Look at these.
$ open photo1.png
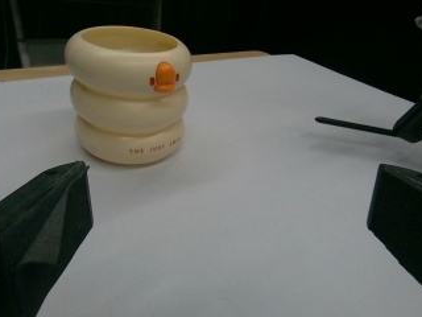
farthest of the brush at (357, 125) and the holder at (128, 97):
The brush
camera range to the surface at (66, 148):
26.1 centimetres
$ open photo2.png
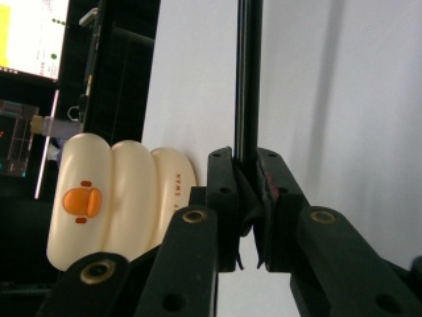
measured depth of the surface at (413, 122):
9.1 centimetres
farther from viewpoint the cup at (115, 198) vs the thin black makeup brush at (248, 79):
The cup
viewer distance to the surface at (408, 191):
8.9 centimetres
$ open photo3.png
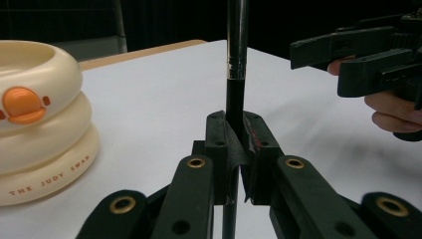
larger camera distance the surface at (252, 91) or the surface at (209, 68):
The surface at (209, 68)
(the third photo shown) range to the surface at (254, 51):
55.8 centimetres
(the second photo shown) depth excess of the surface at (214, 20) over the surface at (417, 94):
16.5 centimetres
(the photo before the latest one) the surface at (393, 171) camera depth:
9.4 centimetres
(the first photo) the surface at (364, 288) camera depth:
19.3 centimetres
